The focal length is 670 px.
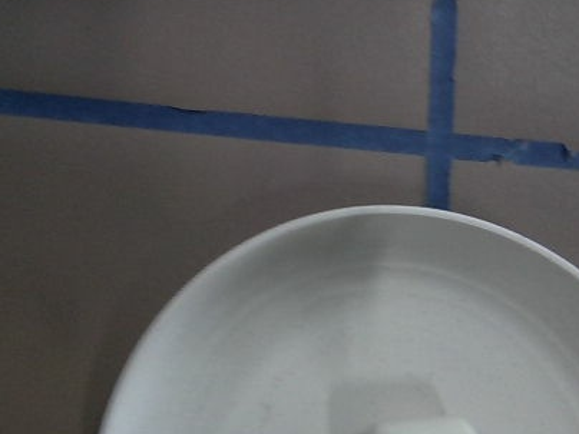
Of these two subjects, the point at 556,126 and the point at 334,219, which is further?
the point at 556,126

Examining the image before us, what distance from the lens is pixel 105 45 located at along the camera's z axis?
0.258 meters

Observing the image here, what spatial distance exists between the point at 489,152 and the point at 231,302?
11.3 cm

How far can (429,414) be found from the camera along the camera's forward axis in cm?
24.0

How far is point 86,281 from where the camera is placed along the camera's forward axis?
24.7 cm

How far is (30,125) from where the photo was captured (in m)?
0.254

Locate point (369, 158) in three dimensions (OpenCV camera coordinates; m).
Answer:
(0.030, -0.022, 0.254)

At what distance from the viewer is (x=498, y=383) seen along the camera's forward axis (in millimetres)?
241

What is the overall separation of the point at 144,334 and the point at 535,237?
0.491 ft

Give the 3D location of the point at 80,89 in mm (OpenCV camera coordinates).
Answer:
(-81, -49, 256)

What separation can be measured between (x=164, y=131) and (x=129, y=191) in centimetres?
2.7

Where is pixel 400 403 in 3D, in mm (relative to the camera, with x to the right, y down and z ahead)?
(39, 66, 240)

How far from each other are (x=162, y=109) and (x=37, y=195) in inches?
2.26

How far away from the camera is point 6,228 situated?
249mm

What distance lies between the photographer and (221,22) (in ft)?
0.852

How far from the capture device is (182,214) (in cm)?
25.1

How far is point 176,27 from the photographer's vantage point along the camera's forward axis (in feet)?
0.850

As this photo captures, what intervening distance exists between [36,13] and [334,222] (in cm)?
14.5

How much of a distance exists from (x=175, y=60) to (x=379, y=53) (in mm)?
79

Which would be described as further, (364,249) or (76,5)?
(76,5)

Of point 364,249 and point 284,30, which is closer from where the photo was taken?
point 364,249
